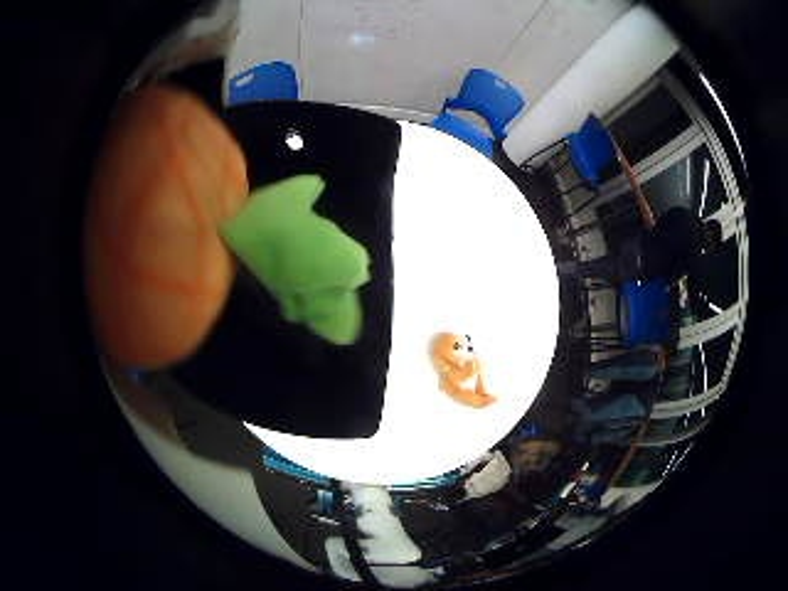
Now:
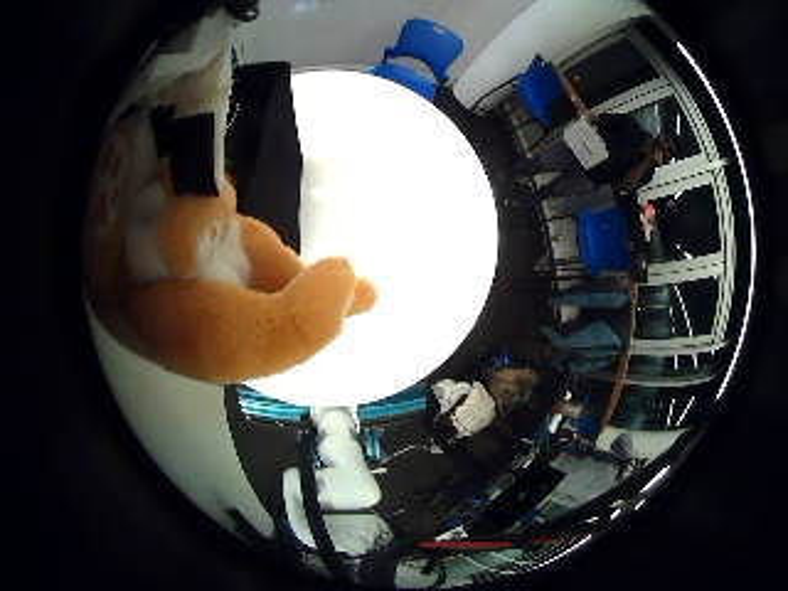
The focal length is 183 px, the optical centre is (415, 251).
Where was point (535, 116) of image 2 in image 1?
[586, 180]
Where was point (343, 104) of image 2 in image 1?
[421, 166]
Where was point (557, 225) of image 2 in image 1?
[597, 288]
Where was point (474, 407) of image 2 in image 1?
[489, 473]
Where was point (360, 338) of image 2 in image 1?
[417, 431]
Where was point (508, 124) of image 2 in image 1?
[553, 180]
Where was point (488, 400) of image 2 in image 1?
[505, 467]
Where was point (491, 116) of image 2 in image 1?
[540, 174]
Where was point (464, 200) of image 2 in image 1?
[535, 288]
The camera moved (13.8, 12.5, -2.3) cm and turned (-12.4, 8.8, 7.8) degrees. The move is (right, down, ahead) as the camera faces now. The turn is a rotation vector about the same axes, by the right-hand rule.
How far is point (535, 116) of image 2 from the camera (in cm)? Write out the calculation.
Match in image 1: (586, 180)
Lens distortion: too large to triangulate
Depth by eye ≈ 105.8 cm
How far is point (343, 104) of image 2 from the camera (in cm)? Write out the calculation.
Match in image 1: (421, 166)
Lens distortion: too large to triangulate
Depth by eye ≈ 47.7 cm
